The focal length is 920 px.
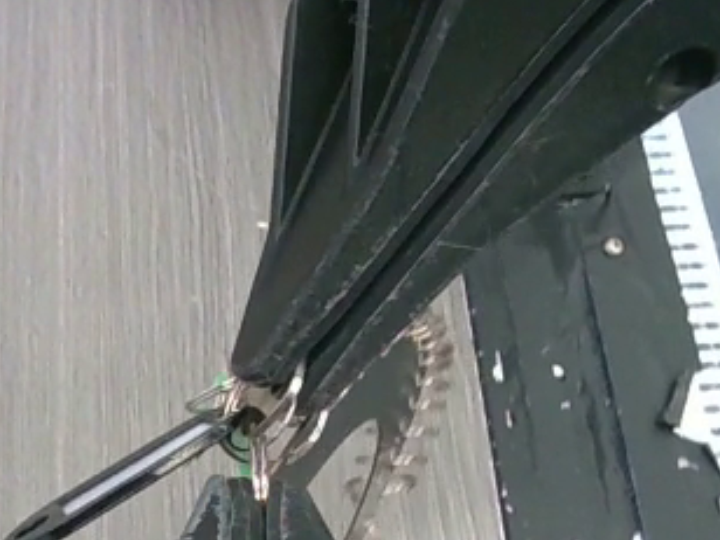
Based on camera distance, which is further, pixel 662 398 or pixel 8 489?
pixel 662 398

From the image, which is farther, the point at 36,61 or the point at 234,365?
the point at 36,61

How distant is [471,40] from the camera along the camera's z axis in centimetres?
13.1

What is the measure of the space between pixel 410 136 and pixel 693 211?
39.0 centimetres

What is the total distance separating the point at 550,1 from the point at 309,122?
0.055 m

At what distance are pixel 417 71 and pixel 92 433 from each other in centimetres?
32.6

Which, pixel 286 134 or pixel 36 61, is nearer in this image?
pixel 286 134

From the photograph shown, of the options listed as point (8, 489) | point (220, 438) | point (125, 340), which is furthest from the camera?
point (125, 340)

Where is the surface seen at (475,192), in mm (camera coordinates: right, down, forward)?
(17, -11, 140)

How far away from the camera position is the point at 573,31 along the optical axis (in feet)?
0.433

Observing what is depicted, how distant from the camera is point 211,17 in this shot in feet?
1.763

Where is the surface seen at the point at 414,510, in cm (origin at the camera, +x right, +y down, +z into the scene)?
(2.5, 10.8, 40.7)

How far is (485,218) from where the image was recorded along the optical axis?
143 mm

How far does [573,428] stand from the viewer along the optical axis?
43.0cm

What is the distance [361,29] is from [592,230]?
344mm

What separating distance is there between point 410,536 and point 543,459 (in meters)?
0.072

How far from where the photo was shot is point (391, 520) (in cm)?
40.4

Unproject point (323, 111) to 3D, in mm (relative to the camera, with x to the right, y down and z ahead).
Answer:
(-7, -29, 172)

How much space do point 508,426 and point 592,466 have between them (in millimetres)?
42

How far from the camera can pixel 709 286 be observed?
0.470 metres

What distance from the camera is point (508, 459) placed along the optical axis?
42.1 cm

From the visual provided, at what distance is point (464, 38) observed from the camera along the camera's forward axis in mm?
131

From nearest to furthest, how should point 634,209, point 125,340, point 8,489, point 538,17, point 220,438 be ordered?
point 538,17 → point 220,438 → point 8,489 → point 125,340 → point 634,209
